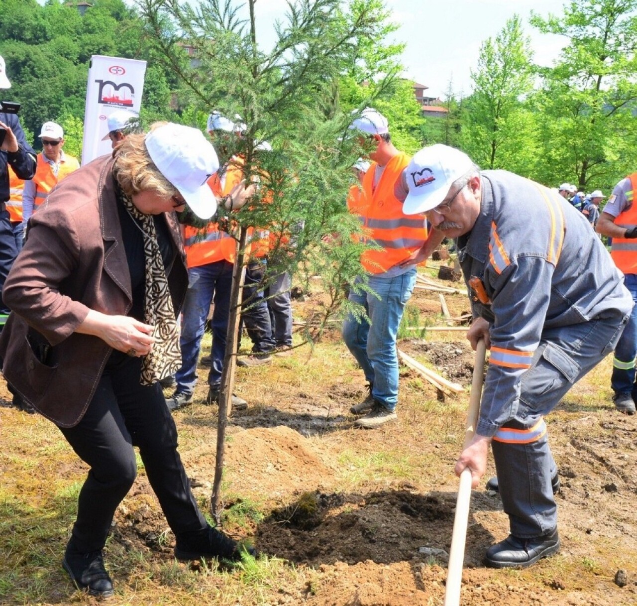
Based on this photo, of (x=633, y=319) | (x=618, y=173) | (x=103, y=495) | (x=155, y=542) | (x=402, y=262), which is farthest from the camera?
(x=618, y=173)

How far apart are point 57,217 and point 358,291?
1789mm

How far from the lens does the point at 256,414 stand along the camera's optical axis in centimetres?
600

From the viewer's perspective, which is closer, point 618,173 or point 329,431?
point 329,431

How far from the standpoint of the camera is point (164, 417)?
10.4 feet

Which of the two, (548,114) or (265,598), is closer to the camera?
(265,598)

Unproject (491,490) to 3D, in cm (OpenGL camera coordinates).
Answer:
(114, -124, -449)

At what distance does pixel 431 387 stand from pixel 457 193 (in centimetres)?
415

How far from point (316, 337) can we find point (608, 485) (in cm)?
248

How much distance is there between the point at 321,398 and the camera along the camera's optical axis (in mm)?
6586

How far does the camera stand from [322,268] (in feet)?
11.1

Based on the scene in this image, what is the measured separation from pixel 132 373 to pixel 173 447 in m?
0.43

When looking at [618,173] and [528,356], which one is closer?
[528,356]

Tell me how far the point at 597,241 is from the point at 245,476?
8.34ft

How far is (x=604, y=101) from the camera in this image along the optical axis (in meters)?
21.2

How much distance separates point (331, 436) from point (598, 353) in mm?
2490

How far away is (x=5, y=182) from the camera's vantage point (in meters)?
5.72

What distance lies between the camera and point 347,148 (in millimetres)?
3293

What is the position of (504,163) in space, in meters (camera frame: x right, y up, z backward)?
(6.78, 5.10, -24.77)

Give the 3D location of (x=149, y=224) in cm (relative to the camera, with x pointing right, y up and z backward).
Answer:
(-73, 34, -291)

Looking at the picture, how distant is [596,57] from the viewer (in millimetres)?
20969

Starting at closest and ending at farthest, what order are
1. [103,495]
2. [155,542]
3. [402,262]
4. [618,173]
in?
[103,495] < [155,542] < [402,262] < [618,173]

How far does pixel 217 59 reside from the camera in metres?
3.16
